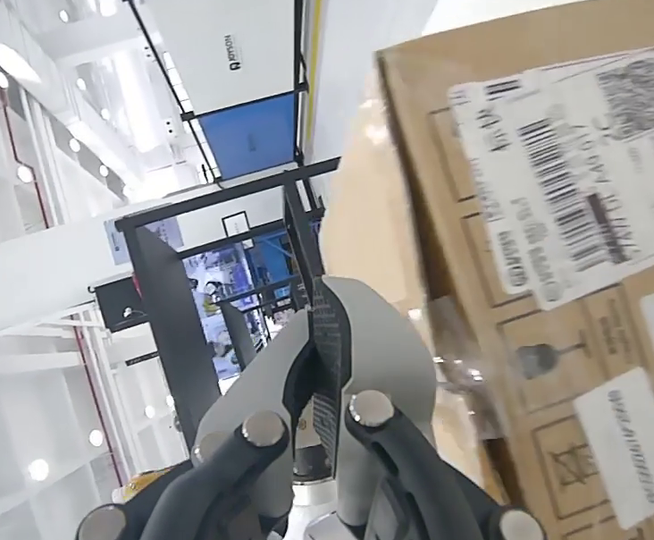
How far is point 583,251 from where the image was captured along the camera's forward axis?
0.459 ft

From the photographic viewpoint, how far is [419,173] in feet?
0.466

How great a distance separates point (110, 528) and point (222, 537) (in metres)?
0.017

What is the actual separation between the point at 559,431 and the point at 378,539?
0.268 ft

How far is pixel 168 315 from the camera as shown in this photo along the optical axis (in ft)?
2.866

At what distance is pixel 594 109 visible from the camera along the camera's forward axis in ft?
0.480

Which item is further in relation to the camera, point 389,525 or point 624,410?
point 624,410

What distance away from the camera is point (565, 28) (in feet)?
0.492

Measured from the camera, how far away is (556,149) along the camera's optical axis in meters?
0.143

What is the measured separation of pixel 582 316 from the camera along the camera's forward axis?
5.40 inches

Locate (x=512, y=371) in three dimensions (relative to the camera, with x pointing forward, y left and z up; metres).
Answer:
(0.134, -0.058, -0.033)

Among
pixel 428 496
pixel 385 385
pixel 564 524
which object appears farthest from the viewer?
pixel 564 524

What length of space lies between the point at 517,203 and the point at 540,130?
2.7 centimetres

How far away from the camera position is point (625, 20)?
15.2 centimetres

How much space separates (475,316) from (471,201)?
0.037 metres

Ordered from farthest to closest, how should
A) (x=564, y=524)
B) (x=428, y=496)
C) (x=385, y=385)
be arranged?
(x=564, y=524)
(x=385, y=385)
(x=428, y=496)

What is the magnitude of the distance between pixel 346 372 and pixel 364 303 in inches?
0.67

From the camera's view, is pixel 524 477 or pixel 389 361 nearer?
pixel 389 361

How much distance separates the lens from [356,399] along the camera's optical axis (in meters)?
0.082

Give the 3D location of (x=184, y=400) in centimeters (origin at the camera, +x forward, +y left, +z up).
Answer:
(80.8, 27.1, -25.3)

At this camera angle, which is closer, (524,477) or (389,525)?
(389,525)

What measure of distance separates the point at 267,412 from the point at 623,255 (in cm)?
12.8

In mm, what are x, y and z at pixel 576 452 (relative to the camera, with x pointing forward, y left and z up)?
(132, -78, -59)
